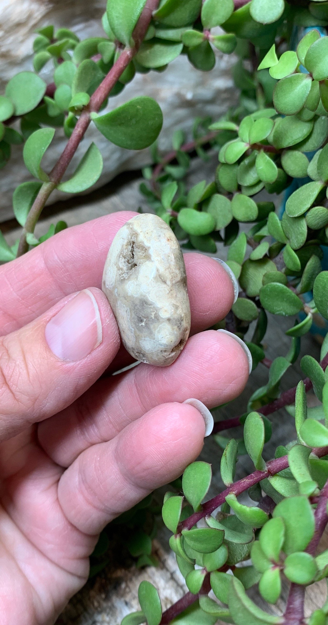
Could you work out the distance between the green oval leaf at pixel [131, 123] and the ocean jasper stone at pixel [148, 289]?
Answer: Approximately 0.043 metres.
How wide must the gripper open to fit around the ocean jasper stone at pixel [148, 289]?
Answer: Approximately 0.019 metres.
In the real world, how wide is the green oval leaf at pixel [131, 123]?
Answer: Approximately 0.016 metres.
Report the longest visible dimension of the ocean jasper stone at pixel [148, 289].
Answer: Approximately 0.035 metres.
